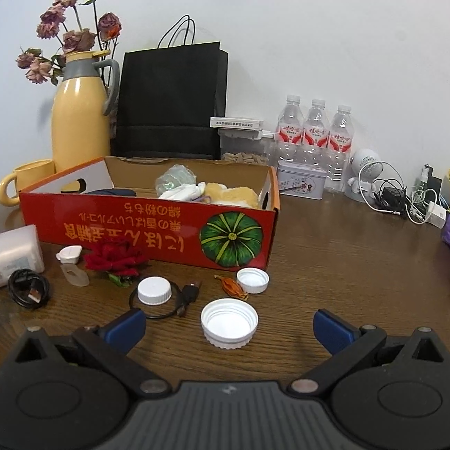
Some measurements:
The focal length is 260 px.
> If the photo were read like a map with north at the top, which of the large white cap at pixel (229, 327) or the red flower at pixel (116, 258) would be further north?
The red flower.
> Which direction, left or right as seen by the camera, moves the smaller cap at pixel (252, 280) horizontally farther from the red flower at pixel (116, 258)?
Right.
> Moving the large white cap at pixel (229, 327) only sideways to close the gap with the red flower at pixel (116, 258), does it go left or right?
Left.
